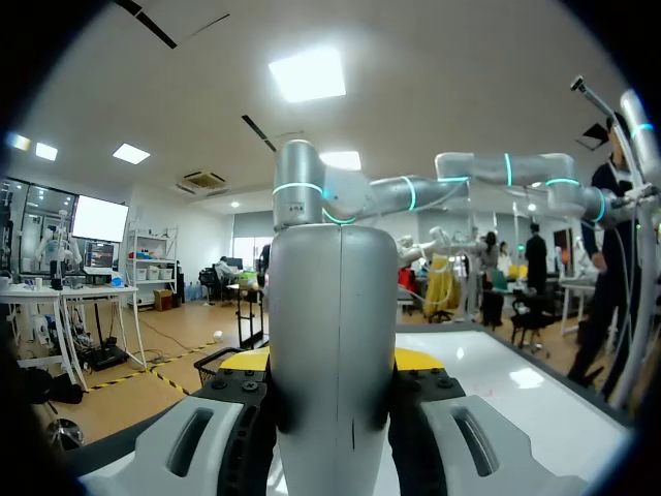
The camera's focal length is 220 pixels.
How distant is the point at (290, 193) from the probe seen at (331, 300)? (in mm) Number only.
348
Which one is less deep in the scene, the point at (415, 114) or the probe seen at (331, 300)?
probe seen at (331, 300)
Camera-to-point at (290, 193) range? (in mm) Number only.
384
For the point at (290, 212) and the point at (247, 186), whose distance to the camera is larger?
point at (247, 186)
